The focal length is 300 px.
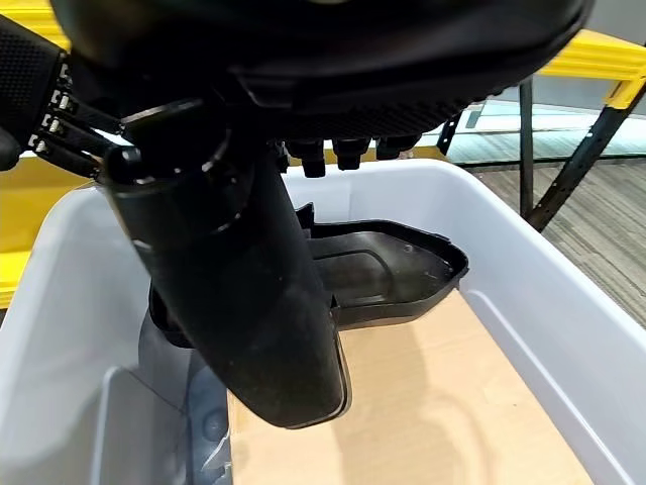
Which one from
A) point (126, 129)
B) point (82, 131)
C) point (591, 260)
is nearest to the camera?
point (126, 129)

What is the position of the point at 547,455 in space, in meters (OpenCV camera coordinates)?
(0.164, 0.150, 0.219)

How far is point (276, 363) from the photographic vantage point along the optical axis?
81mm

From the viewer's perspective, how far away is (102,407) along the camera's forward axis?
218 mm

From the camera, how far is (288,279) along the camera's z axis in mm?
73

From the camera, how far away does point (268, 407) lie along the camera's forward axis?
0.305 ft

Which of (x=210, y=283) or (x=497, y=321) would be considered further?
(x=497, y=321)

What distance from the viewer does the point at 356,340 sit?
0.277m

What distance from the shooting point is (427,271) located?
298mm

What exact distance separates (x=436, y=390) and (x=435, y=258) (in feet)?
0.404

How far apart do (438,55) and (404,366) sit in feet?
0.845

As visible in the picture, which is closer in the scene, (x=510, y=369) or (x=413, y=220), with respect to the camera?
(x=510, y=369)

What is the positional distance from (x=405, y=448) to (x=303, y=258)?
0.676ft

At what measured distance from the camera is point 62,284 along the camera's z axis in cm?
21.5

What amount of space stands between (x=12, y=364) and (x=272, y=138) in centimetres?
21.0

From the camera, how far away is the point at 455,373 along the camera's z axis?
261 millimetres

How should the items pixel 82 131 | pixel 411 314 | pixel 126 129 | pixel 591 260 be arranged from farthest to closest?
pixel 591 260 → pixel 411 314 → pixel 82 131 → pixel 126 129

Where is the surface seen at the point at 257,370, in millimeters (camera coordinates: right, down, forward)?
(-17, 32, 81)

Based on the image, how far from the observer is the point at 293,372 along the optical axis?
0.085 meters

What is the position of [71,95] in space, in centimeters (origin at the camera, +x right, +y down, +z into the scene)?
(-16.3, -10.0, 19.6)

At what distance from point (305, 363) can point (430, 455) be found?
19.0cm

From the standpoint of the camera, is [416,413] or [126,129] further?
[416,413]

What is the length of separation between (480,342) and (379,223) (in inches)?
5.80
